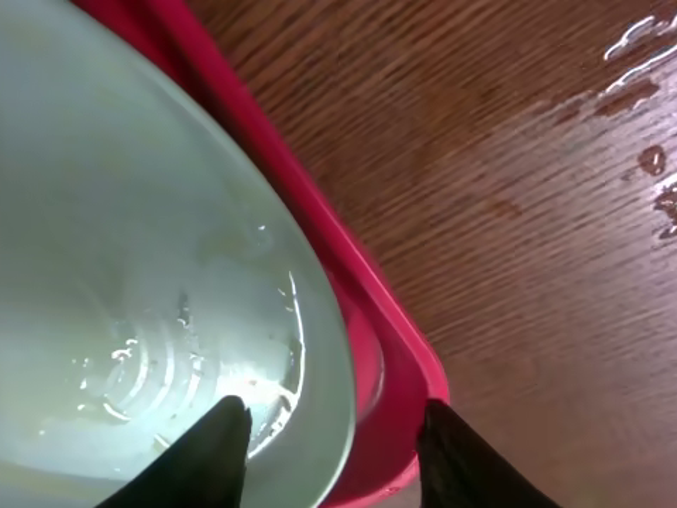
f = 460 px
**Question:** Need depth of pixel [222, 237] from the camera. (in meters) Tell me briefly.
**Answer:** 0.104 m or so.

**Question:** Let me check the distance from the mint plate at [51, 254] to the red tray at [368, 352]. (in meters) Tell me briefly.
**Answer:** approx 0.085 m

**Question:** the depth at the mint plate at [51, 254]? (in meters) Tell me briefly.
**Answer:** Around 0.114 m.

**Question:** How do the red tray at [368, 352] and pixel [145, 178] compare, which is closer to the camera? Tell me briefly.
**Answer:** Closer: pixel [145, 178]

